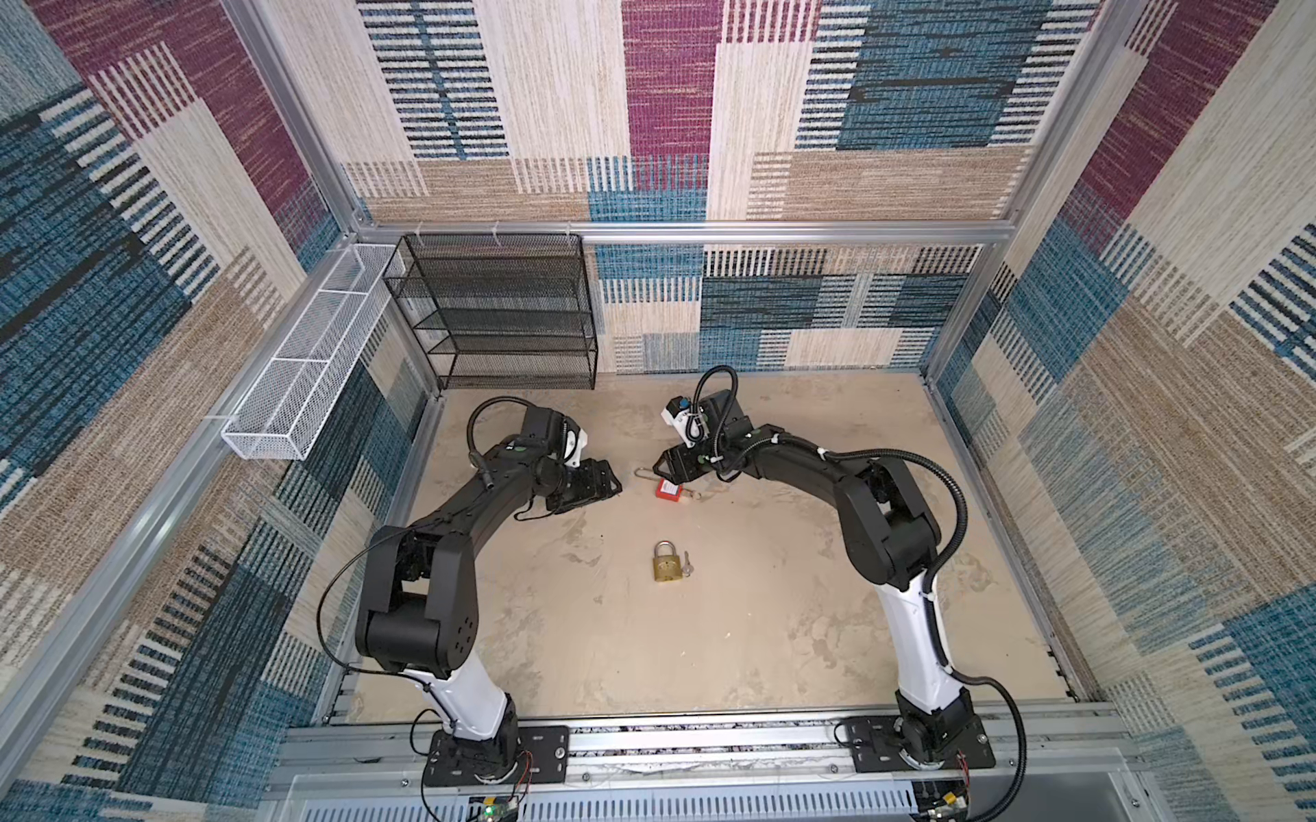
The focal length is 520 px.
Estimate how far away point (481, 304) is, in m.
1.11
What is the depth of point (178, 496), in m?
0.57
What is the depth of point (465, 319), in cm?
113.8
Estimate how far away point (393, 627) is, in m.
0.47
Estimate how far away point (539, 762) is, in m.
0.73
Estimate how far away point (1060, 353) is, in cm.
87.5
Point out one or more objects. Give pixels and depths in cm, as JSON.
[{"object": "aluminium base rail", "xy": [784, 766], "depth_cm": 73.2}, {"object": "black wire mesh shelf rack", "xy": [489, 310], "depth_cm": 112.7}]
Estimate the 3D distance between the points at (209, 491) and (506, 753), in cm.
49.7
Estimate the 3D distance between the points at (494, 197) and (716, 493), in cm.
68.6
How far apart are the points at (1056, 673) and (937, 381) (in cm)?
67.3
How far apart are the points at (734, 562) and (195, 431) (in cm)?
79.2
